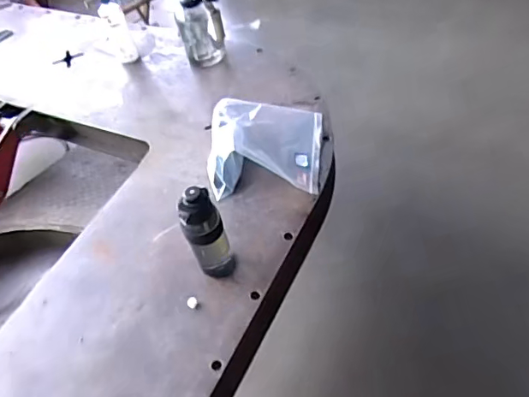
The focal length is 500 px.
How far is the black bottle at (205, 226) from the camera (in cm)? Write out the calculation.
Edges: (188, 187), (220, 277)
Actual size ≈ 19.3 cm
Apparent size = √((220 - 188)² + (277 - 187)²) = 96 px
Distance = focal length · actual size / apparent size = 500 · 19.3 / 96 = 100.5 cm
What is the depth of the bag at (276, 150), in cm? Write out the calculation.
Edges: (211, 143), (330, 143)
Actual size ≈ 29.6 cm
Apparent size = 330 - 211 = 119 px
Distance = focal length · actual size / apparent size = 500 · 29.6 / 119 = 124.4 cm
